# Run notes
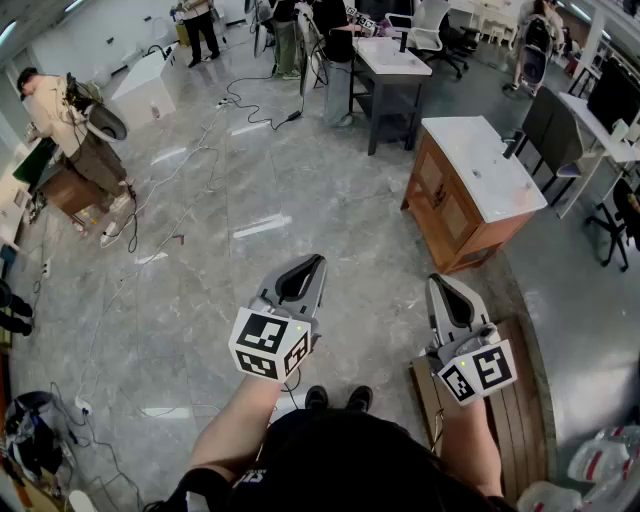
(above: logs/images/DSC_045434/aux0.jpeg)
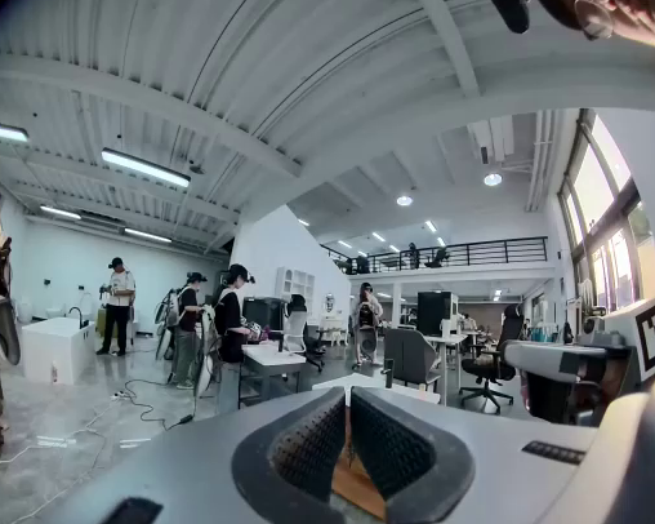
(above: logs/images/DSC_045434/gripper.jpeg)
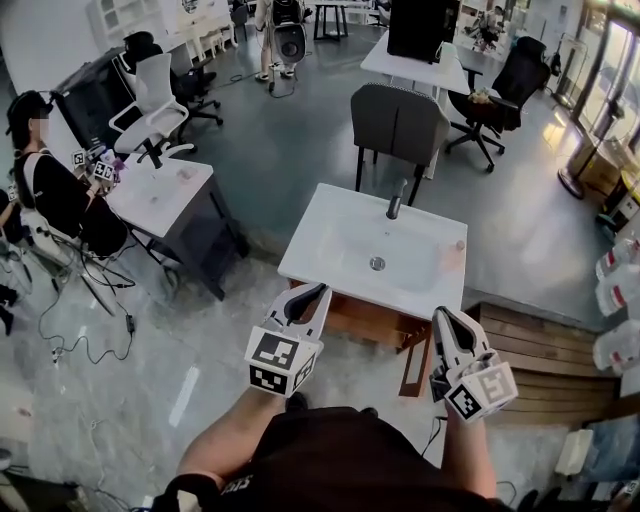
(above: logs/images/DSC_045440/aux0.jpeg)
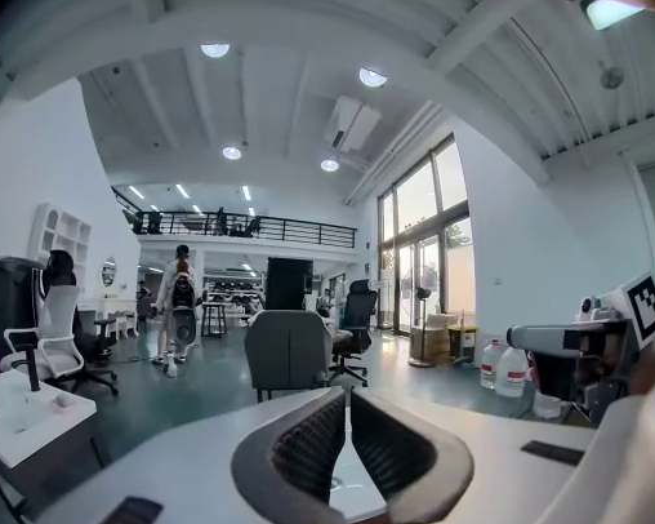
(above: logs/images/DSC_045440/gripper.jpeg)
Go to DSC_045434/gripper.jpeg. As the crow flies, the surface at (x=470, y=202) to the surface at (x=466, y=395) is 6.5 metres.
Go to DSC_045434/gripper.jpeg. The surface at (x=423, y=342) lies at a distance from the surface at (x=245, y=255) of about 3.1 metres.
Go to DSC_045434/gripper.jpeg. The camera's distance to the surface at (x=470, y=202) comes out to 5.8 metres.
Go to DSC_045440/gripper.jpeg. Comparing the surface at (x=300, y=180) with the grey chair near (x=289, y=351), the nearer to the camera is the grey chair near (x=289, y=351).
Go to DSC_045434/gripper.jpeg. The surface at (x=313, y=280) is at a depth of 5.3 metres.
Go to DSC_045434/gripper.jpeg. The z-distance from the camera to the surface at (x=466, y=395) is 1.6 metres.
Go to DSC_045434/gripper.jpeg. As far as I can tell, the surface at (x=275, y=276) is 4.4 metres from the camera.
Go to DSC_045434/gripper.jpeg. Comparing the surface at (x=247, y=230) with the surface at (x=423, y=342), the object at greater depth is the surface at (x=247, y=230).
